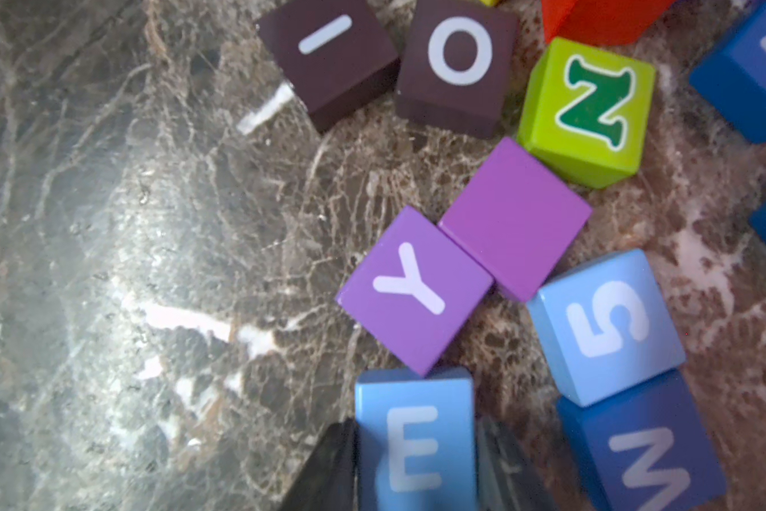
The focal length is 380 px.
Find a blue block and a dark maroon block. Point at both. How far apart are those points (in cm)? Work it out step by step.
Blue block: pixel (599, 314), depth ≈ 9.8 cm
Dark maroon block: pixel (455, 72), depth ≈ 10.4 cm
Difference across the image ≈ 7.0 cm
Depth difference = 10.4 − 9.8 = 0.6 cm
Distance = √(difference across the image² + depth difference²) = √(7.0² + 0.6²) = 7.0 cm
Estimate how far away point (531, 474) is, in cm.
7.4
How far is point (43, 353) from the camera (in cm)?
10.6
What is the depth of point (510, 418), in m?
0.11
